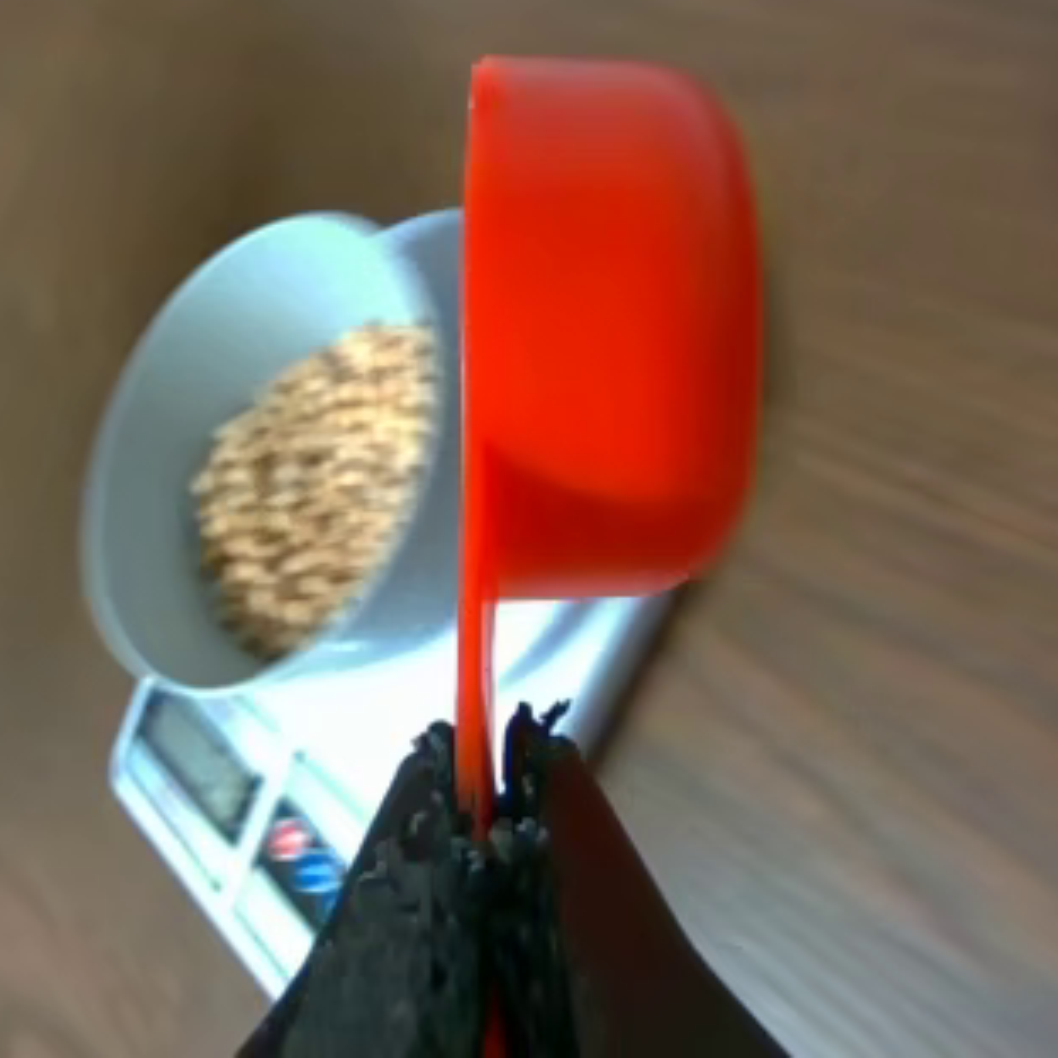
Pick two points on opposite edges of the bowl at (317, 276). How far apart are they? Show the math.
Actual span ≈ 11.7 cm
Opposite edges: (269, 225), (269, 679)
Span in the image = 679 − 225 = 454 px
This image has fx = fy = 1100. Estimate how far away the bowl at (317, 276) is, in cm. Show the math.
Depth = focal length × actual span ÷ span in the image = 1100 × 11.7 ÷ 454 = 28.3 cm
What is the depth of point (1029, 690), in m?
0.22
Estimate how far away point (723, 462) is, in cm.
11.1
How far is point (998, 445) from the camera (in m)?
0.24
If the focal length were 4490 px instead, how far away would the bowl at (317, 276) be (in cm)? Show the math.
Depth = focal length × actual span ÷ span in the image = 4490 × 11.7 ÷ 454 = 115.7 cm
